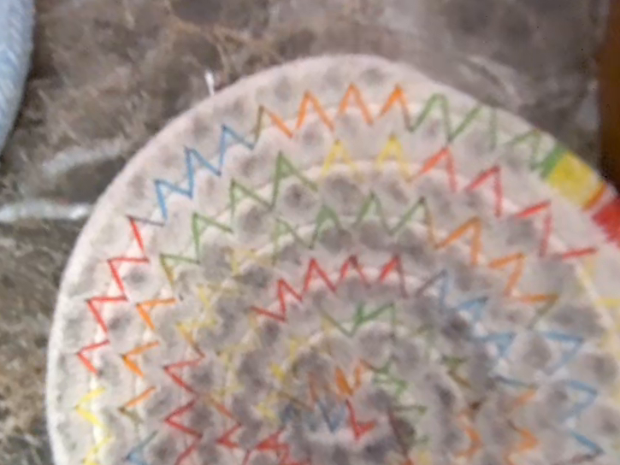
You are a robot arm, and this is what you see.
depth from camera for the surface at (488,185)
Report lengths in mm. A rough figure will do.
96
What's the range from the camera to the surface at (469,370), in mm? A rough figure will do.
98
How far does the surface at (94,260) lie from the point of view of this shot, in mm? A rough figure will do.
98
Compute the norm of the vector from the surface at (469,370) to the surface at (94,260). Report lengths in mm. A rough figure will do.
65
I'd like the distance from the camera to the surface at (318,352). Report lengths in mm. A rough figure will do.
98
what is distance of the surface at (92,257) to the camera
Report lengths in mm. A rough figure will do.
98
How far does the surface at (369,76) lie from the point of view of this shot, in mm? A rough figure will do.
96
